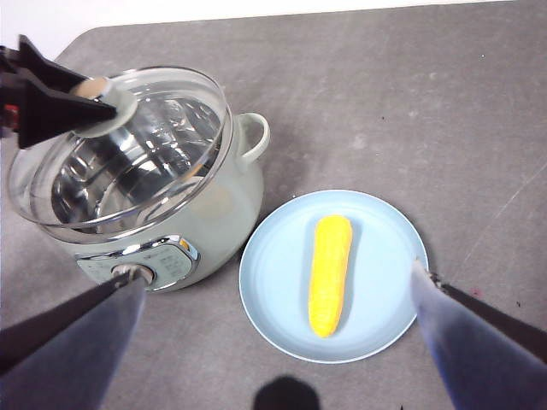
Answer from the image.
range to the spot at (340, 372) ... 370 millimetres
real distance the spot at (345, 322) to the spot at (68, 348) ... 337 millimetres
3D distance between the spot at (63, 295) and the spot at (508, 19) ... 771 millimetres
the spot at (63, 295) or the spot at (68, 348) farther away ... the spot at (63, 295)
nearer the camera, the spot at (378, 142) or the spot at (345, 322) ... the spot at (345, 322)
